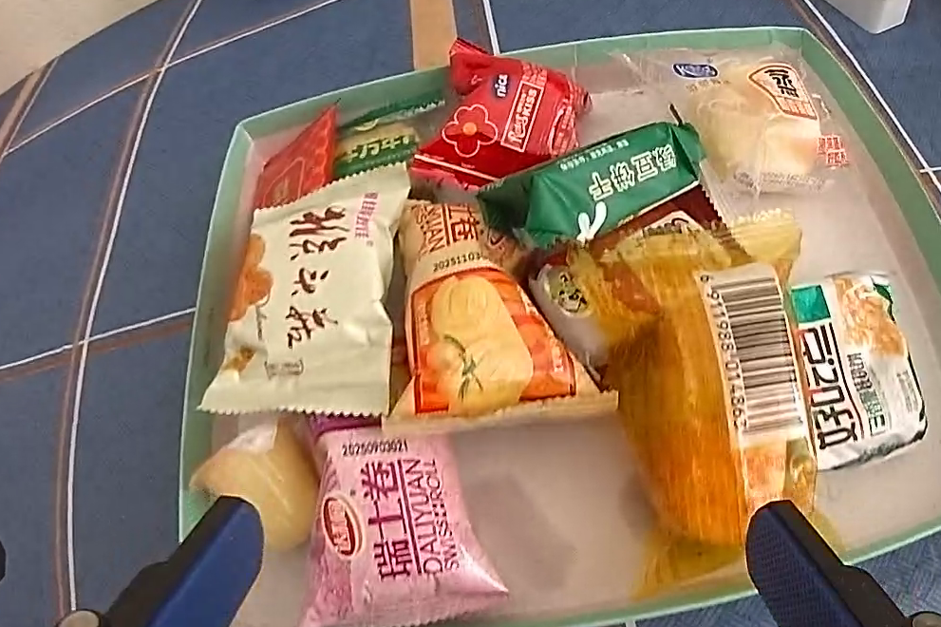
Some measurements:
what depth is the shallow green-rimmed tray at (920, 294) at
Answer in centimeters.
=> Approximately 19.3cm
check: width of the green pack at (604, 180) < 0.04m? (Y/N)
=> Y
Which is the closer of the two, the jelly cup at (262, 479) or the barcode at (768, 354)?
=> The barcode
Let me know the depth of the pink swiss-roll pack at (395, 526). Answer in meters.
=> Approximately 0.155m
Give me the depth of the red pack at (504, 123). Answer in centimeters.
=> Approximately 21.1cm
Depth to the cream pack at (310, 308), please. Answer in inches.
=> Approximately 6.9in
